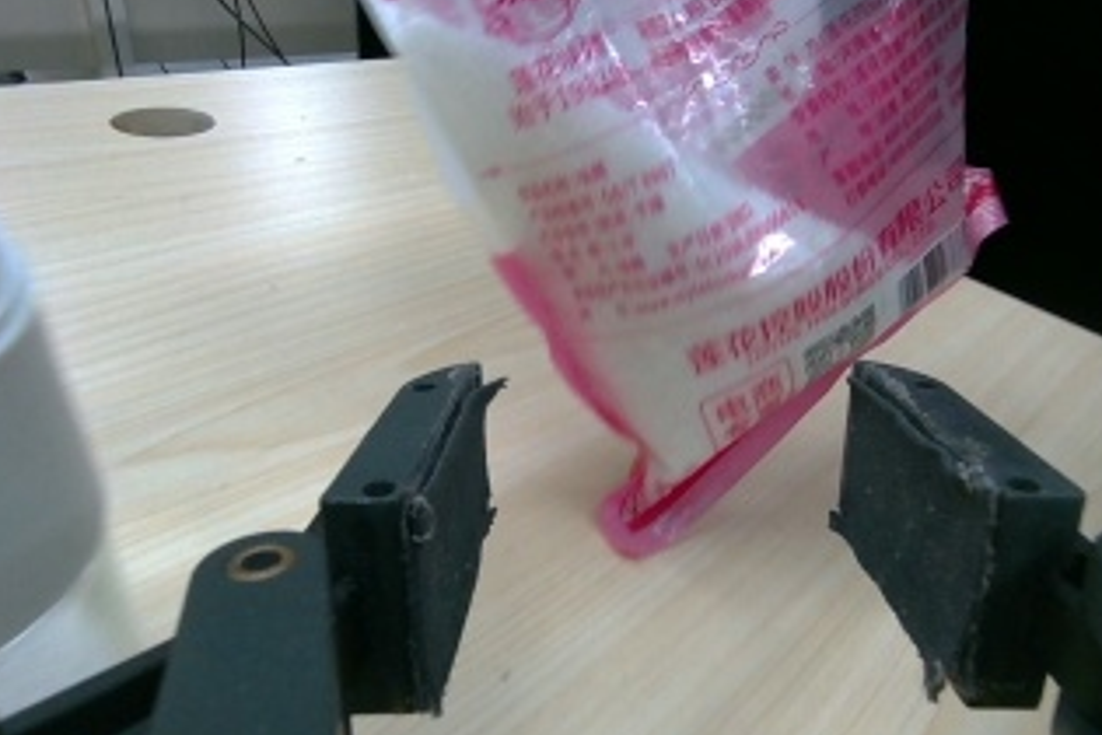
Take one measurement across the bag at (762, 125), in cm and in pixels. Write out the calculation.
True size ≈ 11.8 cm
Opposite edges: (492, 250), (963, 34)
Size in the image = √((963 − 492)² + (250 − 34)²) = 518 px
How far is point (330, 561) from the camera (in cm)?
7.2
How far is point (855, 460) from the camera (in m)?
0.10
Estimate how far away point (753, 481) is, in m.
0.23
